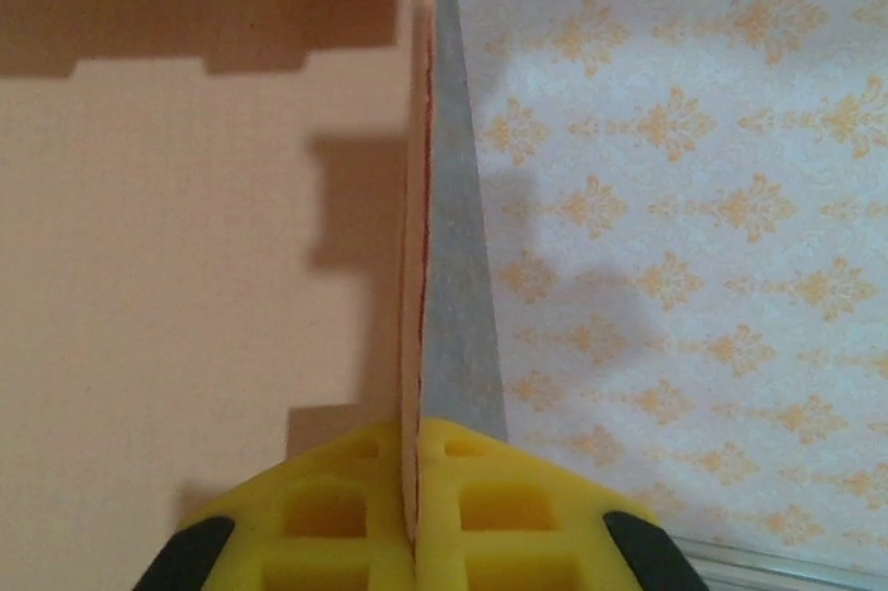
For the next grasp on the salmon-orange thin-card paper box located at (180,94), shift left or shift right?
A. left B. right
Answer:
A.
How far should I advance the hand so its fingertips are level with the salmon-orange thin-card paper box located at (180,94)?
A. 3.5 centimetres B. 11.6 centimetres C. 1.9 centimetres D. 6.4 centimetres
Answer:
D.
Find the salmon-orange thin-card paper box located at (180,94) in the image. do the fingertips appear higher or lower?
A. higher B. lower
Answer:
B.
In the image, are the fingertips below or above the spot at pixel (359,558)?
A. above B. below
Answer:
A.
